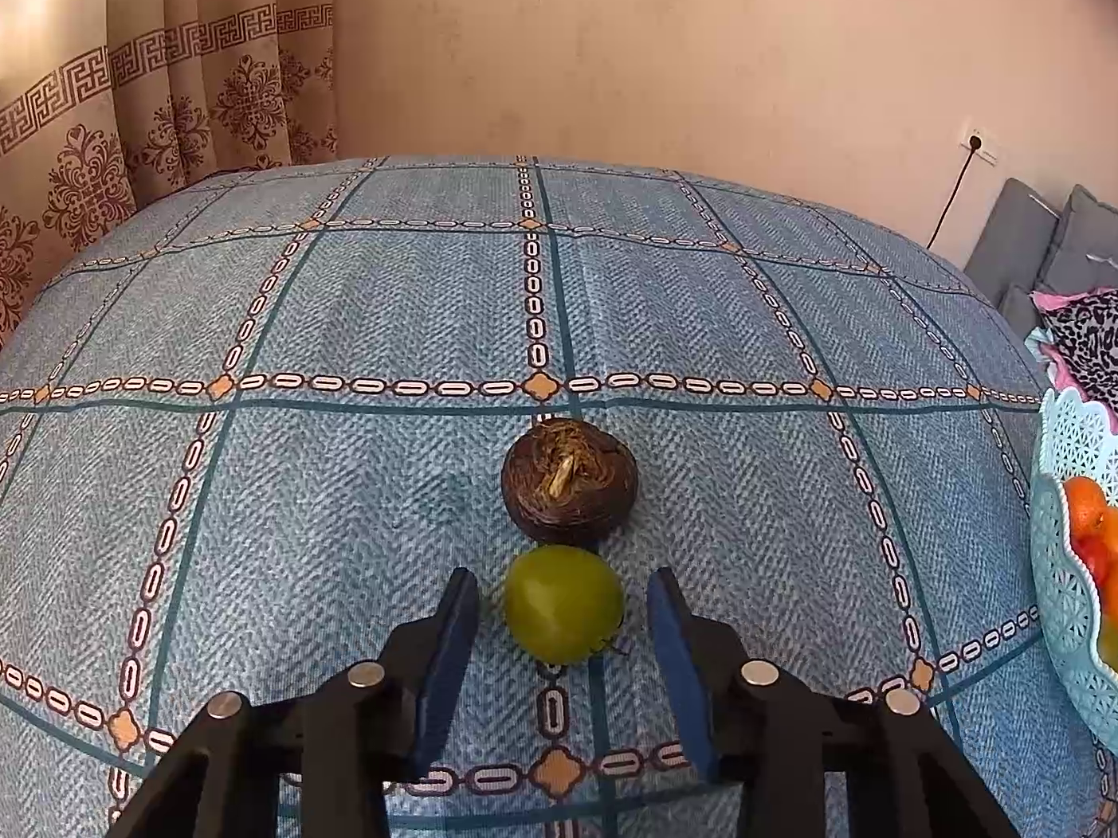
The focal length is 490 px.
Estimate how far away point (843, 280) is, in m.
0.27
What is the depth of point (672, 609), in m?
0.10
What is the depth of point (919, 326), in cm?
24.7
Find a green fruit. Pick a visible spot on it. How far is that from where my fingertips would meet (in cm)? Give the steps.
Where the fingertips would meet: at (558, 588), depth ≈ 13.1 cm
Green fruit: at (562, 603), depth ≈ 10.8 cm
Ahead = object depth − fingertip depth = 10.8 − 13.1 = -2.3 cm
Right of the fingertips ≈ 0.1 cm
Down from the fingertips ≈ -0.3 cm
Distance = √(ahead² + right² + down²) = √((-2.3)² + 0.1² + (-0.3)²) = 2.3 cm
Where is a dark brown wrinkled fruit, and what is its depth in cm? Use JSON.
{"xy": [569, 481], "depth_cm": 13.1}
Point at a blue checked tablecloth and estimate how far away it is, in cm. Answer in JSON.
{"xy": [326, 296], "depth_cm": 19.0}
